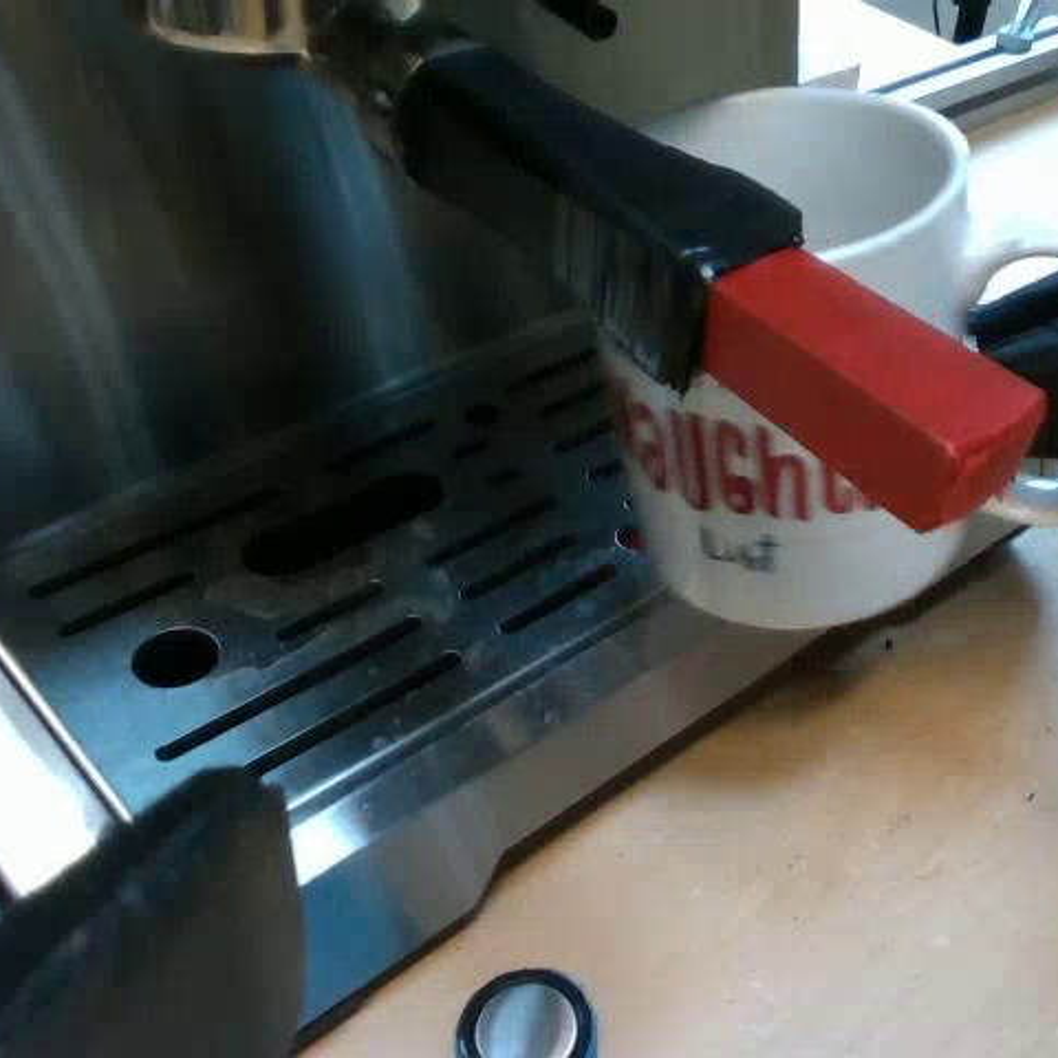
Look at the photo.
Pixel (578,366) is 5.6 centimetres above the tabletop.
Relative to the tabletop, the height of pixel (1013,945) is 0.0 centimetres.
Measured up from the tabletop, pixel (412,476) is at 5.6 centimetres.
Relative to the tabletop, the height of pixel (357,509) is 5.5 centimetres.
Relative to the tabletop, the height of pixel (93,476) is 7.0 centimetres.
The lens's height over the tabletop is 29.3 centimetres.
